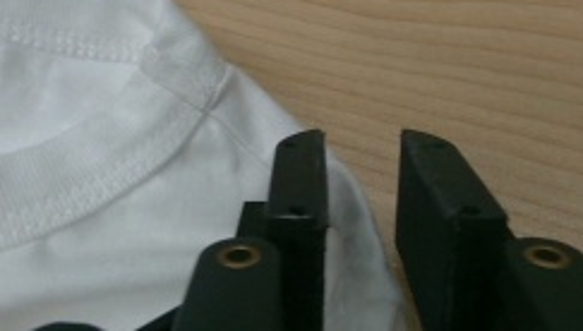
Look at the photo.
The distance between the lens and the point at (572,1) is 0.147m.
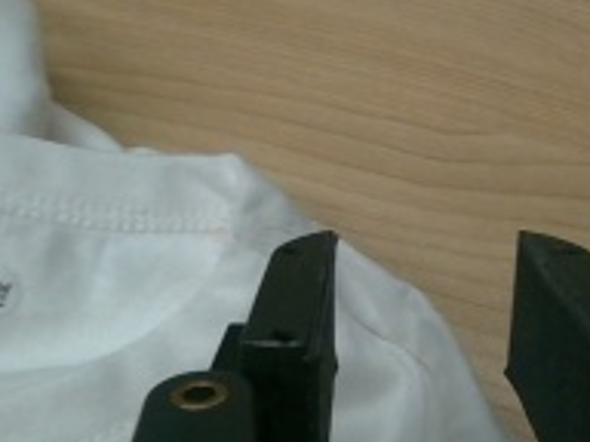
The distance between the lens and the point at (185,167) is 0.170m.
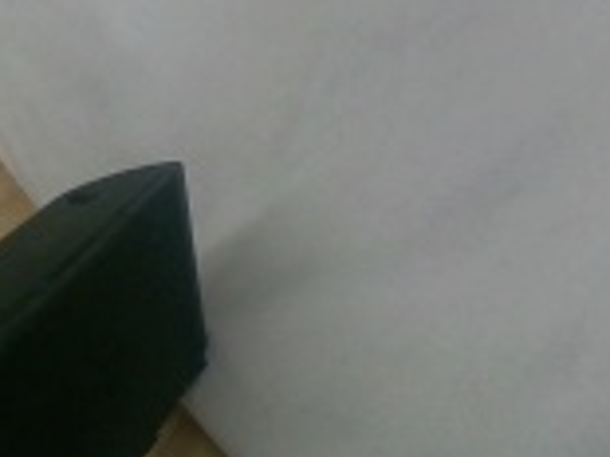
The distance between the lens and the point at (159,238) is 0.083m.
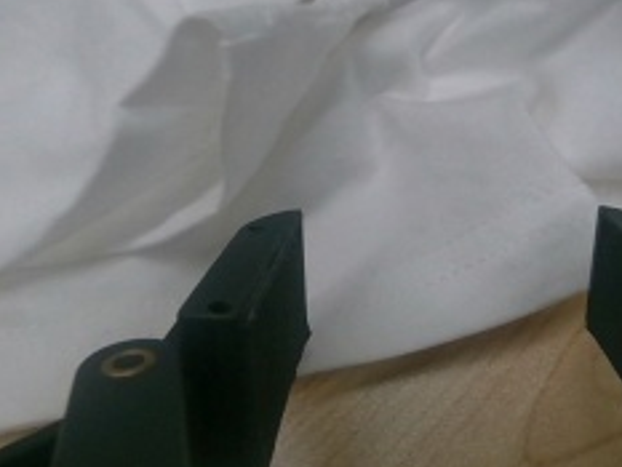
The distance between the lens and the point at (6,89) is 0.149m.
